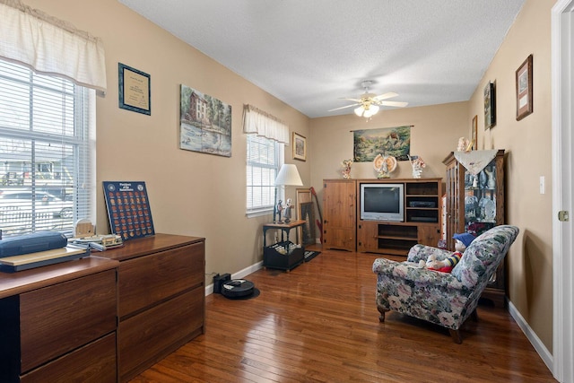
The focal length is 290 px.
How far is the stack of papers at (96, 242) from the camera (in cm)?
191.3
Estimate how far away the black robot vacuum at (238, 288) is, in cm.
316.8
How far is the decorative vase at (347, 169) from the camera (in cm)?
578.9
